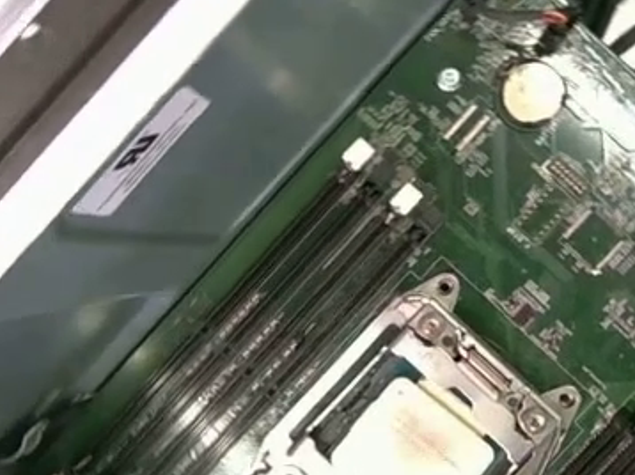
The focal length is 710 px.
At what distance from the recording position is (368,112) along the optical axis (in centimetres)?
23.8

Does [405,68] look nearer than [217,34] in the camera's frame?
No

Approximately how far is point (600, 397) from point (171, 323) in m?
0.15

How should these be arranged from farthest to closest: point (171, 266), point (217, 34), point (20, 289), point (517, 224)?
point (517, 224) > point (171, 266) > point (20, 289) > point (217, 34)

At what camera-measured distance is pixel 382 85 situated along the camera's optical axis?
0.24m

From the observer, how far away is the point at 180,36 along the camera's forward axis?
91 millimetres

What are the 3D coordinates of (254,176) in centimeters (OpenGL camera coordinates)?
(-1.8, 1.8, -21.0)

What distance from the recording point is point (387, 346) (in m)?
0.23

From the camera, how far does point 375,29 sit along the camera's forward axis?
0.640 ft

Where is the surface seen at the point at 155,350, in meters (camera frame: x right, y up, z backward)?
(-0.055, -0.039, -0.245)

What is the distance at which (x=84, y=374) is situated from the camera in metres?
0.23

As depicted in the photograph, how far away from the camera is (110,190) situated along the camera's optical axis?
134mm

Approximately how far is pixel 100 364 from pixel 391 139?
0.12 m

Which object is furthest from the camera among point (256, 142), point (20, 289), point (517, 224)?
point (517, 224)

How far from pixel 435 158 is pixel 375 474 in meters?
0.11

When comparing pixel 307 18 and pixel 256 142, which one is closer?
pixel 307 18

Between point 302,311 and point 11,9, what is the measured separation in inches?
6.28

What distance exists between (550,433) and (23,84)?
0.638ft

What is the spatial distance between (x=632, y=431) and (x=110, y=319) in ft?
0.54

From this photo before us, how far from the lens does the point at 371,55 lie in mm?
214

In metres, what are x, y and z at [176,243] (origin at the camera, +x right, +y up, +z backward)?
(-0.038, -0.002, -0.196)

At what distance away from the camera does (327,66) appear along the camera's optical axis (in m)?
0.19
